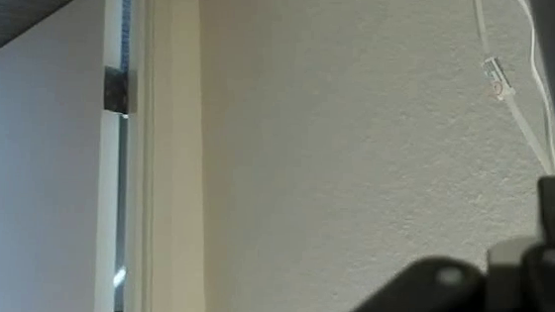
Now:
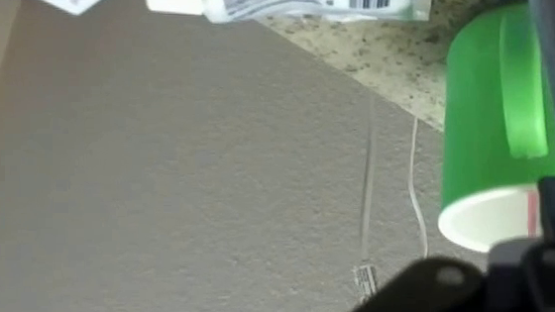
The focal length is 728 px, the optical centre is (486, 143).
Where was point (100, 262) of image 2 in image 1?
[312, 163]
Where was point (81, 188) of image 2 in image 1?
[283, 113]
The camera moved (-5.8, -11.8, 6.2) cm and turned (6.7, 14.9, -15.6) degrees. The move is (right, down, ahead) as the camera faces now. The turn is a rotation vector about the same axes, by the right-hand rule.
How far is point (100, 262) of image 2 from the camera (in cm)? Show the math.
Same point in image 1: (312, 163)
Lens distortion: small
Corrected for the turn = (312, 163) rotated by (-6.7, -14.9, 15.6) degrees = (83, 174)
Parallax in y = 174 - 262 = -88 px
Pixels from centre = 174 - 143 = 31 px
Depth = (focal length * move down - pixels from centre * move ahead) / parallax = (728 * (-11.8) - 31 * 6.2) / (-88) = (-8590.4 - 192.2) / (-88) = -8782.6 / (-88) = 99.8 cm
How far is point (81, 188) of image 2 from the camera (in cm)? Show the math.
Same point in image 1: (283, 113)
Lens distortion: small
Corrected for the turn = (283, 113) rotated by (-6.7, -14.9, 15.6) degrees = (67, 112)
Parallax in y = 112 - 188 = -76 px
Pixels from centre = 112 - 143 = -31 px
Depth = (focal length * move down - pixels from centre * move ahead) / parallax = (728 * (-11.8) - (-31) * 6.2) / (-76) = (-8590.4 - (-192.2)) / (-76) = -8398.2 / (-76) = 110.5 cm
